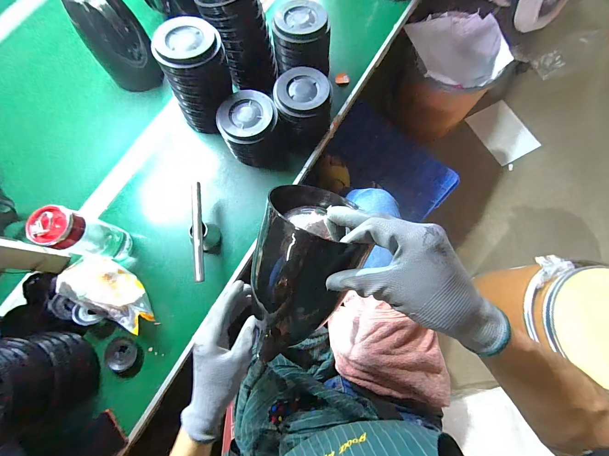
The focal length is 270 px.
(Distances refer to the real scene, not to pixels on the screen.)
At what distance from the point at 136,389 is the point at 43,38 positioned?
3.151 ft

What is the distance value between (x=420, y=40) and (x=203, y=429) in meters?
1.636

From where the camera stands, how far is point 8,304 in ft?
1.800

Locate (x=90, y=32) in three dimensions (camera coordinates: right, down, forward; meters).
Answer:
(-0.445, -0.407, 0.568)

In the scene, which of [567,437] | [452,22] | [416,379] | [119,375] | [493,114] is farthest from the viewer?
[493,114]

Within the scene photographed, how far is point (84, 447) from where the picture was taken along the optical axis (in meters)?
0.578

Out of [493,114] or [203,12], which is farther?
[493,114]

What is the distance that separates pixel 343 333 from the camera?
533 millimetres

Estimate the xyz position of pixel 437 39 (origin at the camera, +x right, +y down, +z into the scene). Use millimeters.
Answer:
(620, -876, 1267)

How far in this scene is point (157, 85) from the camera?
0.691 metres

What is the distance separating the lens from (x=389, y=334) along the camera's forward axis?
453 millimetres

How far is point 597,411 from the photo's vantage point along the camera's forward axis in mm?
242

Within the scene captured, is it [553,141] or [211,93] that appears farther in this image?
[553,141]

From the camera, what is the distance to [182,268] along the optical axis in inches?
22.96

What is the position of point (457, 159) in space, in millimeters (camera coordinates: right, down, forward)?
(806, -362, 1440)

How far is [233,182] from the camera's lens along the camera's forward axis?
0.632 meters

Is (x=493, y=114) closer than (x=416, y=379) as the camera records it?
No

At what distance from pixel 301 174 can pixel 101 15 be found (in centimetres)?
49.4

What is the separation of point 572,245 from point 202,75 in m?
1.554

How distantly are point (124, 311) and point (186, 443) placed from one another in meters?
0.274

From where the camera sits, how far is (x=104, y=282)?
52.5 cm

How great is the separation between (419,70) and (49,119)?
1240 millimetres

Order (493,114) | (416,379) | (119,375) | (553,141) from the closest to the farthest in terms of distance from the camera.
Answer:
(416,379) < (119,375) < (493,114) < (553,141)
